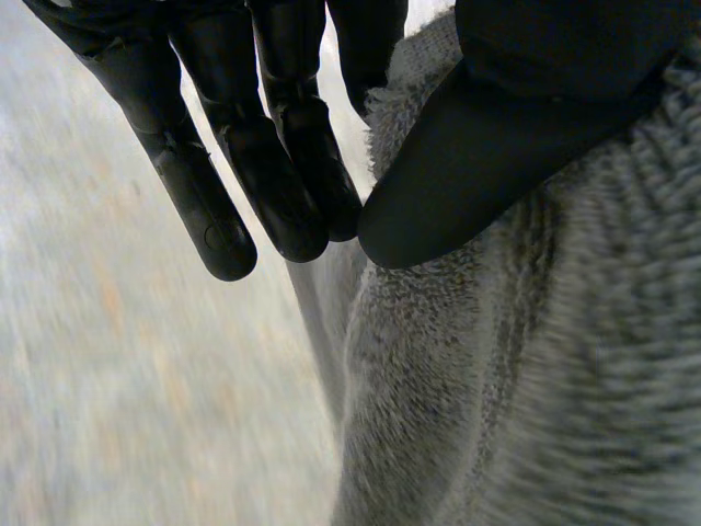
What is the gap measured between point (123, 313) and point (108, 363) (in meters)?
0.066

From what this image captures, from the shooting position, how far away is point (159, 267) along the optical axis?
60.3 cm

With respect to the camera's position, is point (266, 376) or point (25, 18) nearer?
point (266, 376)

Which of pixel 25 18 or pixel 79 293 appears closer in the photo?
pixel 79 293

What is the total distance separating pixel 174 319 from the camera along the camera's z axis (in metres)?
0.583

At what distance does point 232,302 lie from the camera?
0.598m

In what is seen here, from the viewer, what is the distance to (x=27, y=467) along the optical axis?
51.2 centimetres

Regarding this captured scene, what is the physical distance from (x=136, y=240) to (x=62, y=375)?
19.9 cm

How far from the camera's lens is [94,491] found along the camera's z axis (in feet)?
1.674

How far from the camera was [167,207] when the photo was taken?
0.627 m

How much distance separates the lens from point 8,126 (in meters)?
0.646

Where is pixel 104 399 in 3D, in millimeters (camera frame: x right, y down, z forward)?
(-315, 169, 543)

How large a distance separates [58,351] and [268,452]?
30.4 centimetres

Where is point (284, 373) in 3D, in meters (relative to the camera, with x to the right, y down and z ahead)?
(-0.090, 0.143, 0.576)

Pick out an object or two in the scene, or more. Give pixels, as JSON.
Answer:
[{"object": "fluffy towel", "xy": [515, 384]}]

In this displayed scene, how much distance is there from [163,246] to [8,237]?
21.2 cm

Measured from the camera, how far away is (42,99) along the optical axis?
66.5 centimetres
